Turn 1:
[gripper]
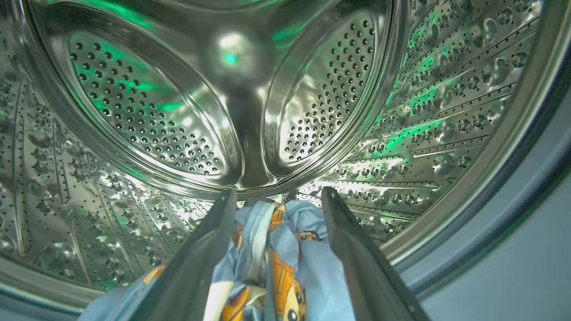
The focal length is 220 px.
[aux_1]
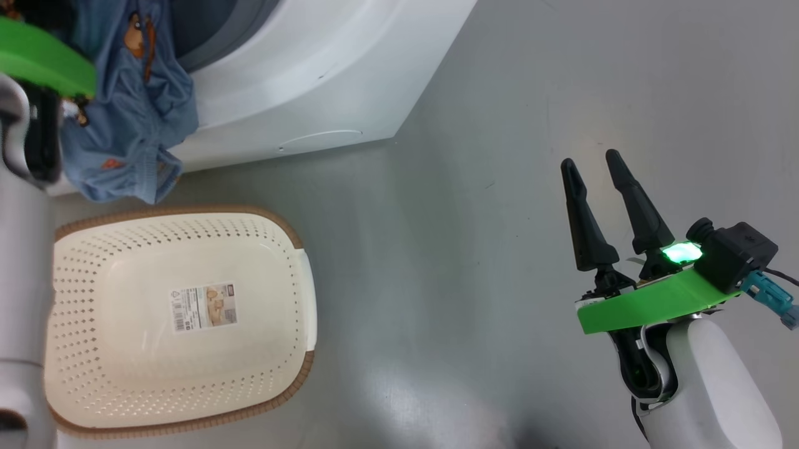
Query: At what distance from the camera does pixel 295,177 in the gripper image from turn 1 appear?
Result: Roughly 37.8 centimetres.
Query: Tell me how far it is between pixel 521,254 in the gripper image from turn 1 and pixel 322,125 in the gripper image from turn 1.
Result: Roughly 27.1 centimetres.
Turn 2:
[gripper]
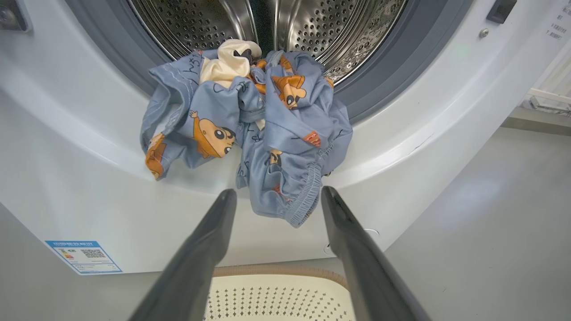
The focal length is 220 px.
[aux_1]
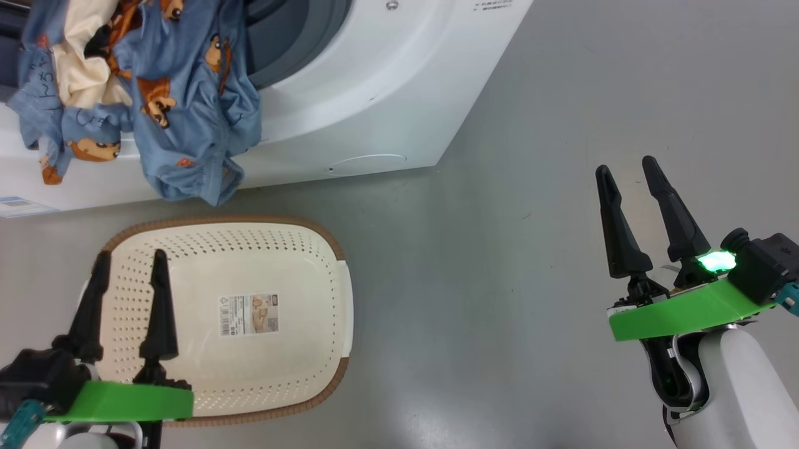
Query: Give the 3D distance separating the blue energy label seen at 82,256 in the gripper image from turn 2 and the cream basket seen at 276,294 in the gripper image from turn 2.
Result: Roughly 29.1 centimetres.
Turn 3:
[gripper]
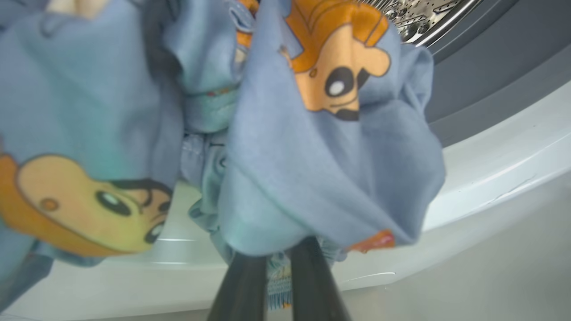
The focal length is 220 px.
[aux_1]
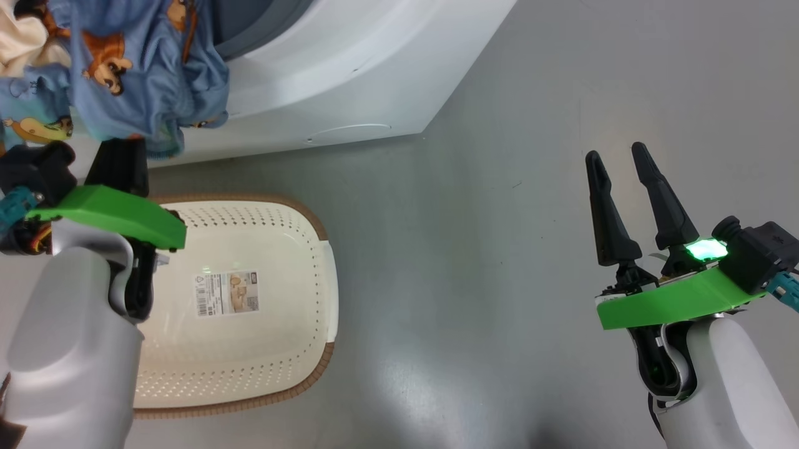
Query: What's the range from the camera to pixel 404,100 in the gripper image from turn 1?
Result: Roughly 29.0 centimetres.
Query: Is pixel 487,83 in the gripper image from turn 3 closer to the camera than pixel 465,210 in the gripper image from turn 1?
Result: Yes.
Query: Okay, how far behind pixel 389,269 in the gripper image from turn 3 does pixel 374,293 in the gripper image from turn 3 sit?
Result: Roughly 11.5 centimetres.
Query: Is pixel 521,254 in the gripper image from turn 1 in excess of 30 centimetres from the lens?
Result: No.
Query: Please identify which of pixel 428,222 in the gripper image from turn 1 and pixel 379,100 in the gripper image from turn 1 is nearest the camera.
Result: Pixel 428,222 in the gripper image from turn 1.
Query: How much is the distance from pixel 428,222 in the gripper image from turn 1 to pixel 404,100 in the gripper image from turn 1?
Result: Roughly 18.9 centimetres.
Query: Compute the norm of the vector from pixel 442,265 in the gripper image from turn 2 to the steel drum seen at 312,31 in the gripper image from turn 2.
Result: Roughly 59.7 centimetres.
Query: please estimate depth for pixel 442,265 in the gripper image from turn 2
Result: Roughly 47.9 centimetres.
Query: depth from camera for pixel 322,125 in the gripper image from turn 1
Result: Roughly 35.0 centimetres.
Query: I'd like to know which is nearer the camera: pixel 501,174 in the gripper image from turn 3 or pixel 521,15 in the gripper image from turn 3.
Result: Pixel 521,15 in the gripper image from turn 3.
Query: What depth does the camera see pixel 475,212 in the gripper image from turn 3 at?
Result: Roughly 16.0 centimetres.
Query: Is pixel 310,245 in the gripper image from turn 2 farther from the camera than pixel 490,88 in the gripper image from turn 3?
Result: Yes.
